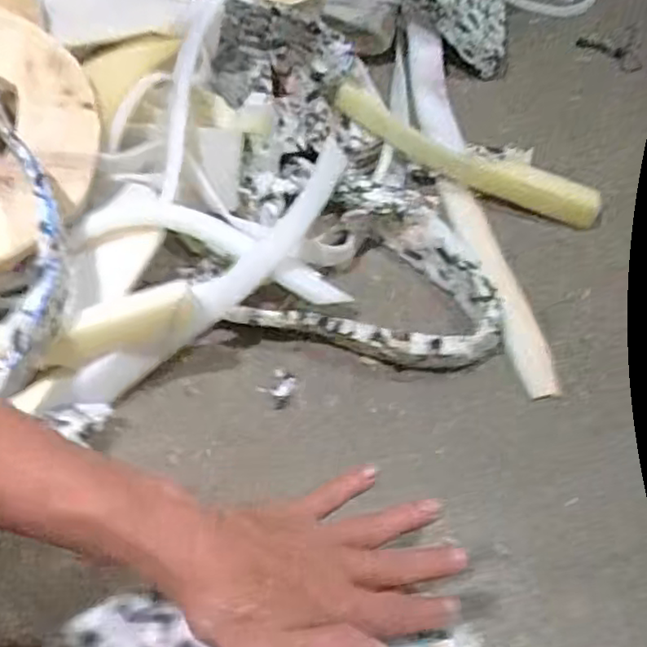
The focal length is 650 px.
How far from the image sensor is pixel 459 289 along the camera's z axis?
2.102 ft

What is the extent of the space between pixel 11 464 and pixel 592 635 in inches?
16.27

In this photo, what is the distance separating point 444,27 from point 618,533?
659mm

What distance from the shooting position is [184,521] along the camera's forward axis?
0.307m

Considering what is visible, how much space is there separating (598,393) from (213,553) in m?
0.422

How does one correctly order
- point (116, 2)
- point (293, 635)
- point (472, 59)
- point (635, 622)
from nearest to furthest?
point (293, 635) < point (635, 622) < point (116, 2) < point (472, 59)

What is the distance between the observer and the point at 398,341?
57.1cm

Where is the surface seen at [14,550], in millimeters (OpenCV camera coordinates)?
(-224, 165, 474)

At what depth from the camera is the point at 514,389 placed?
588 mm

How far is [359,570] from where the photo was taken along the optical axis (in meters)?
0.358

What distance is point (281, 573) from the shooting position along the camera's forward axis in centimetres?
32.1

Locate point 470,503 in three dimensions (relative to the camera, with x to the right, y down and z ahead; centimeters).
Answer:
(11.9, 14.5, 52.6)

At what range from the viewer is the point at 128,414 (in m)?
0.543

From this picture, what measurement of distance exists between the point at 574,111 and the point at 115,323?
67.5cm

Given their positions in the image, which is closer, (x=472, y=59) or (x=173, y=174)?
(x=173, y=174)

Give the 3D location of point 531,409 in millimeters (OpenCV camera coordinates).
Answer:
(185, 76, 579)

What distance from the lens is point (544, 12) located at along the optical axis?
1.051 metres

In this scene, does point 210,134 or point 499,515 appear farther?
point 210,134

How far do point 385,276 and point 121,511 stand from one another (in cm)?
43.6

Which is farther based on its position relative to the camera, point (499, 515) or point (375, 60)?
point (375, 60)

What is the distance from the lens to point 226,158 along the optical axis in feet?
2.073

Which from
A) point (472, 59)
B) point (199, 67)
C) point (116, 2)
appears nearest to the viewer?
point (199, 67)

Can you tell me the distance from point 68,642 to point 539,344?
1.502 ft
